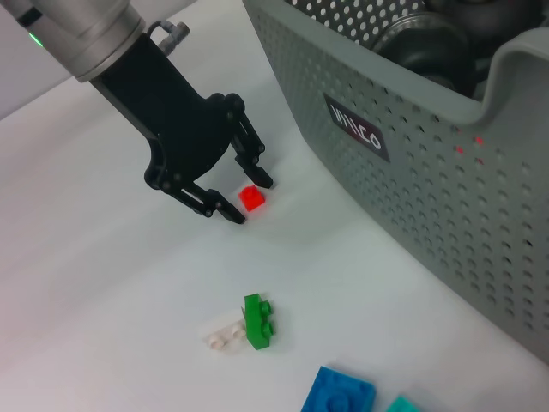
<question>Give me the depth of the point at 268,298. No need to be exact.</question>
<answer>34 cm.</answer>
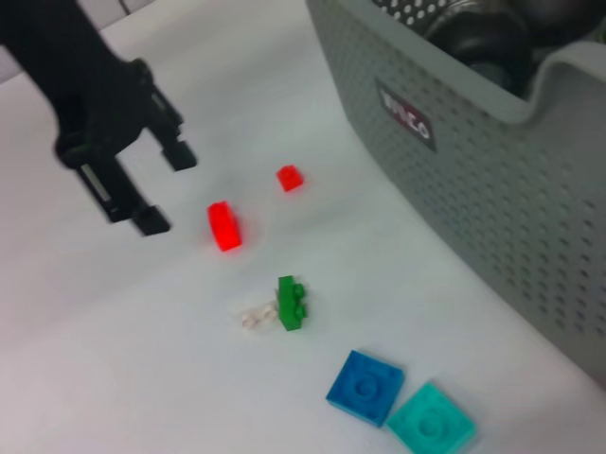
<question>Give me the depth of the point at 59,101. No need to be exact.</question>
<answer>27 cm.</answer>
